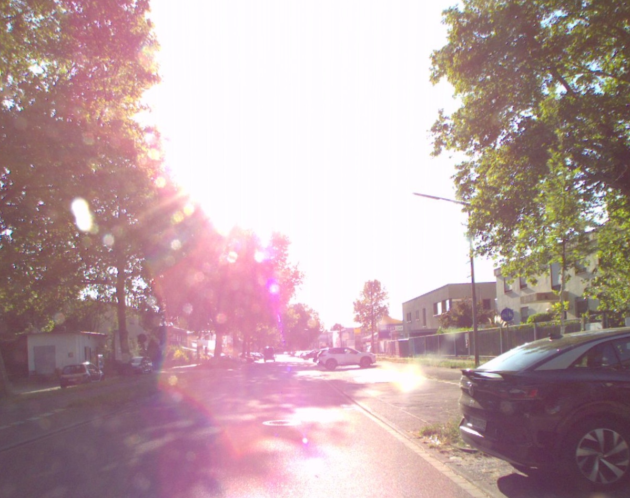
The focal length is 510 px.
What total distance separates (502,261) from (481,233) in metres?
1.77

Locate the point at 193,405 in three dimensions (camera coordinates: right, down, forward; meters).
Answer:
(-3.93, 4.93, 15.62)

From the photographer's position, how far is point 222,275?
52.7 metres

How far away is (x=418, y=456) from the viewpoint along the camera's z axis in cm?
714

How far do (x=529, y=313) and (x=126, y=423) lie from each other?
33.3m

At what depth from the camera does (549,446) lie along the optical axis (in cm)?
506

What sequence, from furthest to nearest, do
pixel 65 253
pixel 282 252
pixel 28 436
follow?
pixel 282 252
pixel 65 253
pixel 28 436

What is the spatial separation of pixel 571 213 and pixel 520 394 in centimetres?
438

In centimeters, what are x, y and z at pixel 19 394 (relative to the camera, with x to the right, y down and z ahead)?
(-1056, 502, 1689)

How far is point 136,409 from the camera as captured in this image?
1533cm

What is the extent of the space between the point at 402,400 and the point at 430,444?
714cm

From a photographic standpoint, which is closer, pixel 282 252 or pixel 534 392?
pixel 534 392

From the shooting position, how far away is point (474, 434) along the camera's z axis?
5.72 m

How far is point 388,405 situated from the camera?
44.4 ft

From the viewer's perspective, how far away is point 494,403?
5.56 meters

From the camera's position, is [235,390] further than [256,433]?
Yes

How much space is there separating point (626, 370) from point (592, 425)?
27.7 inches

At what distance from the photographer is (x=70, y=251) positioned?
2800 cm

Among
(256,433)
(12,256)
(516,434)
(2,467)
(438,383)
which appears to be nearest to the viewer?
(516,434)

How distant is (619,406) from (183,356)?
71907 mm

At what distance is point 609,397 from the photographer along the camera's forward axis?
5.20 meters

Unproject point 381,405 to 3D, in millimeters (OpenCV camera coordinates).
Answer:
(1799, 4209, 13548)
